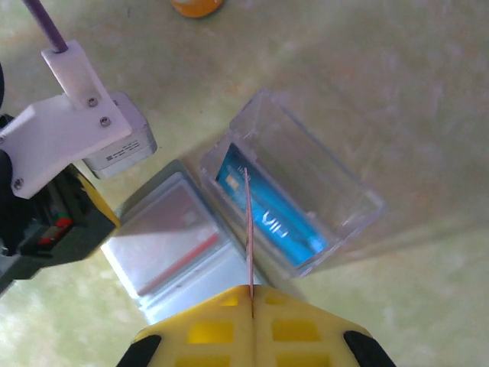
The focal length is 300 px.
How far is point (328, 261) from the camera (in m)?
0.23
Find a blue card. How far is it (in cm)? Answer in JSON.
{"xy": [276, 216], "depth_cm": 20.4}
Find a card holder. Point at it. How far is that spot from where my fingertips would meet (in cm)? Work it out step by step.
Where the fingertips would meet: pixel (252, 300), depth: about 9.3 cm
Card holder: pixel (162, 246), depth: about 24.5 cm
Forward = object depth - fingertip depth = 24.5 - 9.3 = 15.2 cm
Right of the fingertips: about -7.1 cm
Down from the fingertips: about 1.5 cm
Total distance = sqrt(forward^2 + right^2 + down^2) = sqrt(15.2^2 + (-7.1)^2 + 1.5^2) = 16.8 cm
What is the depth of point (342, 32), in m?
0.24
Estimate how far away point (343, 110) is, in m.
0.24
